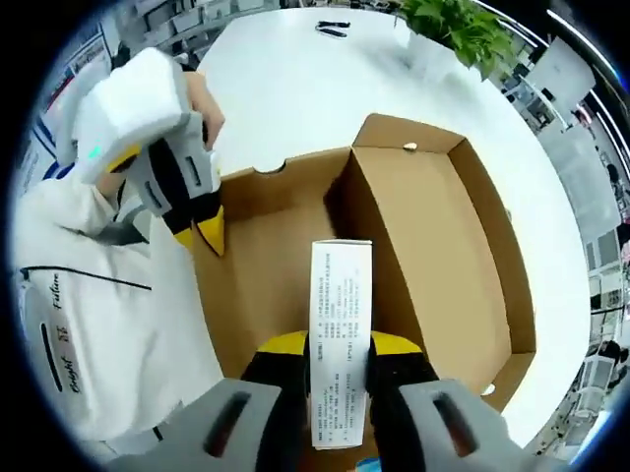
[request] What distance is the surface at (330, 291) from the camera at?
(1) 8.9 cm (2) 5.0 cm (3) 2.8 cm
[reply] 1
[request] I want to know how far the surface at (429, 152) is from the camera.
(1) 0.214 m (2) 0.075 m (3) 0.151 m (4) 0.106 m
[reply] 1
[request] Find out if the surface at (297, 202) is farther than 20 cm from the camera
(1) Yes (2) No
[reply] 1
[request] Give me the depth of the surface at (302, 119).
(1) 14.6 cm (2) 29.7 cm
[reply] 2
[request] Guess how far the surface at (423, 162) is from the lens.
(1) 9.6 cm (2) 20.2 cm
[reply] 2
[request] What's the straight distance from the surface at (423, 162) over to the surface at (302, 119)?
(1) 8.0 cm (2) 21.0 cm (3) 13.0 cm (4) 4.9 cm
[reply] 2
